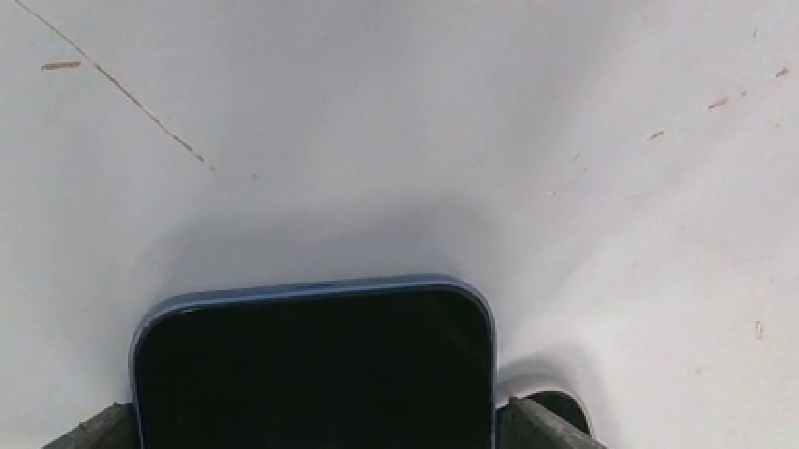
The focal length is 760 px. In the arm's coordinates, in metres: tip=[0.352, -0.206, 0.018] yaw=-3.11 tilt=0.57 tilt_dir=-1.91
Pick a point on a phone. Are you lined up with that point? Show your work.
Phone: pixel (316, 420)
Where the gripper would land: (316, 424)
Gap right in the image ≈ 0.000 m
Gap up in the image ≈ 0.000 m
Image right, in the arm's axes = (cos(yaw), sin(yaw)) = (cos(-3.11), sin(-3.11)) = (-1.000, -0.032)
Image up, in the arm's axes = (-sin(yaw), cos(yaw)) = (0.032, -1.000)
Move = gap right · image right + gap up · image up = 0.000 · (-1.000, -0.032) + 0.000 · (0.032, -1.000) = (0.000, 0.000) m
Target = tip + move = (0.352, -0.206) + (0.000, 0.000) = (0.352, -0.206) m
Length of the move = √(0.000² + 0.000²) = 0.000 m
Lined up (within 0.02 m)? 0.000 < 0.02, so yes
